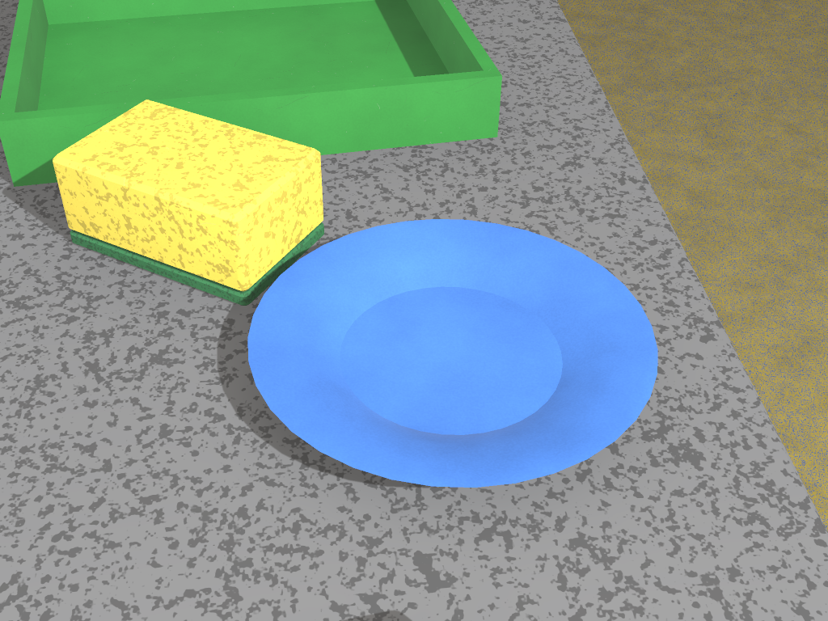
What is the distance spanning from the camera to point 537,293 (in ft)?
1.221

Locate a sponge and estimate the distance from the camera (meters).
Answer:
(193, 199), 0.358 meters

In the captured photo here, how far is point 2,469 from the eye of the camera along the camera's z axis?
12.22 inches

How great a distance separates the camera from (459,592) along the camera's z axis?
27.8 centimetres

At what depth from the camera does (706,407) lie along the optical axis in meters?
0.337

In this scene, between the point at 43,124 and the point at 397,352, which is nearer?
the point at 397,352

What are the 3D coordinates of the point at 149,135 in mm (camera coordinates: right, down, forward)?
(-105, -69, 393)

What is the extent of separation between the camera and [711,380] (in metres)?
0.348

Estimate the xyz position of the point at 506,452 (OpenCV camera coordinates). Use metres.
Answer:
(0.028, 0.043, 0.304)

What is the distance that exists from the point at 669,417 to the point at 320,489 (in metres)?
0.119

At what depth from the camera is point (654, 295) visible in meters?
0.385

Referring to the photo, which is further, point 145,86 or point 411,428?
point 145,86

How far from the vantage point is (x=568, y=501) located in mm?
304

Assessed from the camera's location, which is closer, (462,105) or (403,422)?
(403,422)

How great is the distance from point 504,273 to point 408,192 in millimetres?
80

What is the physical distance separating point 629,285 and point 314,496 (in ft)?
0.518

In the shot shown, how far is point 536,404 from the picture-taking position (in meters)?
0.331
